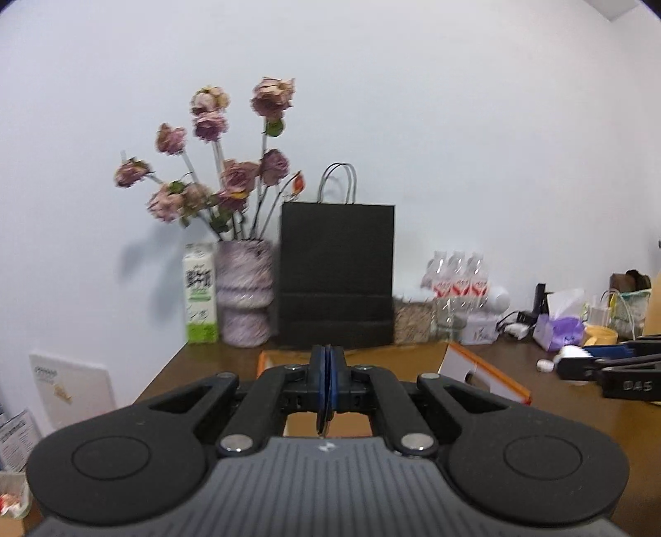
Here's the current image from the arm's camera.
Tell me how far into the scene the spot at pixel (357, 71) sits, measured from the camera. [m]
Its depth is about 0.723 metres.
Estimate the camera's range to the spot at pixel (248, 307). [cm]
Roughly 65.8 centimetres from the viewpoint.
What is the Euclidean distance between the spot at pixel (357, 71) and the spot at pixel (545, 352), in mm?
~896 millimetres
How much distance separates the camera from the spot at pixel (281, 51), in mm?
Looks like 697 millimetres.
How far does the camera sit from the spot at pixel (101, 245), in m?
The spot at pixel (101, 245) sits about 0.721 metres away.
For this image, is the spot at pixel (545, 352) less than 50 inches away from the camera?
yep
